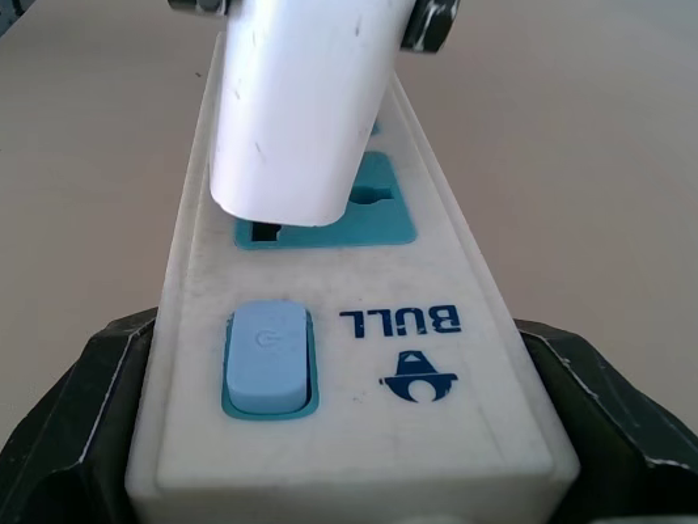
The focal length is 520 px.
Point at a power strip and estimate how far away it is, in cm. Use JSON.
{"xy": [392, 451], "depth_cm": 6.5}
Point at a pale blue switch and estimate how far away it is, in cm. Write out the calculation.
Position in the image: (267, 339)
Endpoints: (227, 357), (307, 357)
Apparent span = 307 - 227 = 80 px
Actual span ≈ 1.1 cm
Depth = focal length · actual span / apparent span = 520 · 1.1 / 80 = 7.2 cm
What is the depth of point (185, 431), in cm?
6.6
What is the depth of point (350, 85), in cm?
7.0
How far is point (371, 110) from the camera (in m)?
0.074
